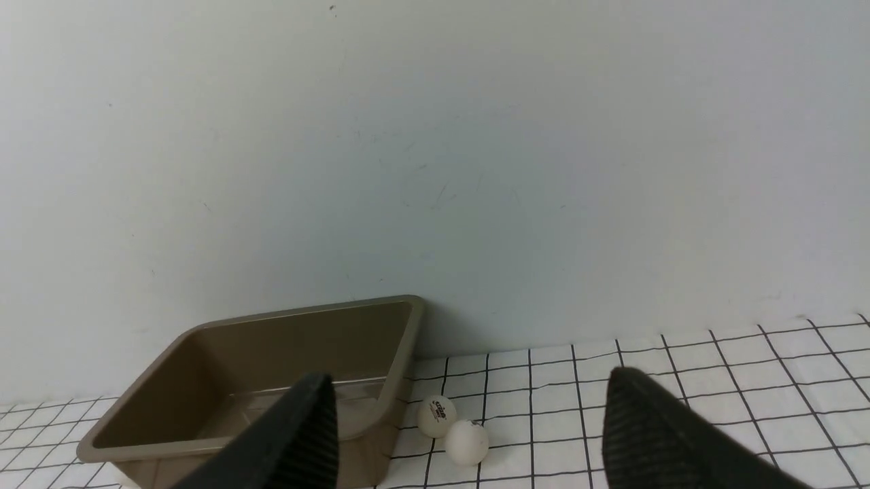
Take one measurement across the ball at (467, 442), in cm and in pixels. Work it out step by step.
Physical size ≈ 3.9 cm
Edge pixels: (444, 442), (488, 442)
Size in pixels = 488 - 444 = 44 px
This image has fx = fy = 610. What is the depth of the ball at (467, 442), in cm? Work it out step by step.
Depth = focal length * physical size / size in pixels = 610 * 3.9 / 44 = 54.1 cm
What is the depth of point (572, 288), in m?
0.652
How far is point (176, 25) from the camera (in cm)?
59.2
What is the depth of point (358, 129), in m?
0.610
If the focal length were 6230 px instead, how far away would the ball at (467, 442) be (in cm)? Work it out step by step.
Depth = focal length * physical size / size in pixels = 6230 * 3.9 / 44 = 552.2 cm
